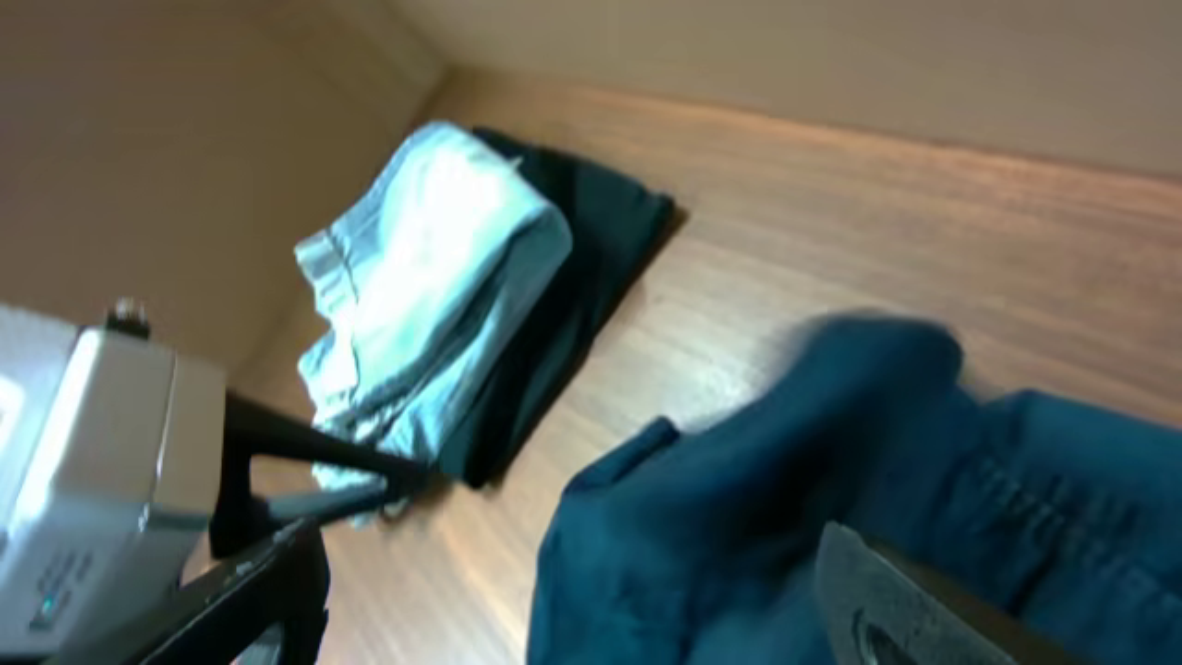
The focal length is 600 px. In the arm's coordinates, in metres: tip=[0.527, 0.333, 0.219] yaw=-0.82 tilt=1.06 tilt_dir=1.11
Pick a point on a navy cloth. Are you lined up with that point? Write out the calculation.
Navy cloth: at (1020, 488)
Spot straight below the gripper: (863, 634)
Gap right in the image ≈ 0.073 m
Gap up in the image ≈ 0.049 m
Image right, in the arm's axes = (cos(yaw), sin(yaw)) = (cos(-0.82), sin(-0.82)) = (0.682, -0.731)
Image up, in the arm's axes = (-sin(yaw), cos(yaw)) = (0.731, 0.682)
Move = gap right · image right + gap up · image up = 0.073 · (0.682, -0.731) + 0.049 · (0.731, 0.682) = (0.086, -0.020) m
Target = tip + move = (0.527, 0.333) + (0.086, -0.020) = (0.613, 0.313) m
Distance to move = √(0.086² + (-0.020)²) = 0.088 m
Lined up (within 0.02 m)? 0.088 ≥ 0.02, so no
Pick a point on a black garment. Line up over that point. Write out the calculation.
Black garment: at (617, 215)
Spot straight below the gripper: (863, 634)
Gap right in the image ≈ -0.109 m
Gap up in the image ≈ 0.275 m
Image right, in the arm's axes = (cos(yaw), sin(yaw)) = (cos(-0.82), sin(-0.82)) = (0.682, -0.731)
Image up, in the arm's axes = (-sin(yaw), cos(yaw)) = (0.731, 0.682)
Move = gap right · image right + gap up · image up = -0.109 · (0.682, -0.731) + 0.275 · (0.731, 0.682) = (0.127, 0.267) m
Target = tip + move = (0.527, 0.333) + (0.127, 0.267) = (0.654, 0.600) m
Distance to move = √(0.127² + 0.267²) = 0.296 m
Lined up before the move (within 0.02 m)? 0.296 ≥ 0.02, so no
